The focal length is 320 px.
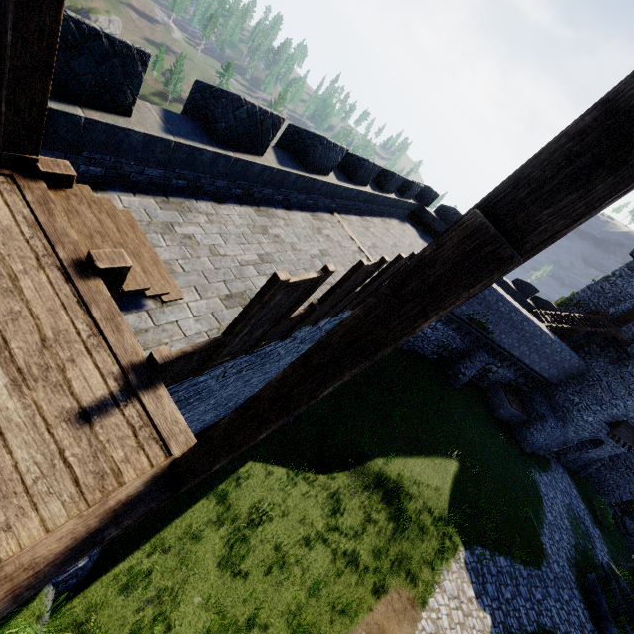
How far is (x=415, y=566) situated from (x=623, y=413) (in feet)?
69.4

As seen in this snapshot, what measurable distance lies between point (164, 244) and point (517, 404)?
2872 centimetres

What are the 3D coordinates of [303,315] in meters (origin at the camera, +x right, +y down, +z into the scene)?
(-0.24, -0.04, 5.41)

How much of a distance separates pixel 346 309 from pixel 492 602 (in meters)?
14.4

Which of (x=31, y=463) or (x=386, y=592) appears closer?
(x=31, y=463)

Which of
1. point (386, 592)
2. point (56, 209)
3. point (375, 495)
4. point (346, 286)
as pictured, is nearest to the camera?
point (56, 209)

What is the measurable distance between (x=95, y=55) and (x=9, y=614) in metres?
9.05

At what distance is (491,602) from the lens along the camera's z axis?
43.0 feet

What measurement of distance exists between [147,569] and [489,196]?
11320mm

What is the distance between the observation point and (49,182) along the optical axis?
3736 mm

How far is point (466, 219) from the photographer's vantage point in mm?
1147

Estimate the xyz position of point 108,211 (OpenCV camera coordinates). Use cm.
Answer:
(-302, -154, 461)

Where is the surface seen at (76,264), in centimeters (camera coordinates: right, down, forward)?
(-252, -56, 334)

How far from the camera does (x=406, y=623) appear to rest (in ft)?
34.6

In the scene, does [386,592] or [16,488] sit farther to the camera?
[386,592]

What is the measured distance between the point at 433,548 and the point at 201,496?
9813 mm

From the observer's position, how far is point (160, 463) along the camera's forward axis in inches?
110

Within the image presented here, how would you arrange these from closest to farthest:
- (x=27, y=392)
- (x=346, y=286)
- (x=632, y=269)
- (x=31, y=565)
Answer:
(x=31, y=565), (x=27, y=392), (x=346, y=286), (x=632, y=269)

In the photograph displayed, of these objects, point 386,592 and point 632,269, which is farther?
point 632,269

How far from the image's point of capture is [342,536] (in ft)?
39.7

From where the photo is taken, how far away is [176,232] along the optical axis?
18.6 feet

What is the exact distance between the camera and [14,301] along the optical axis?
2826 millimetres

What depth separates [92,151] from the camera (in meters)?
4.69
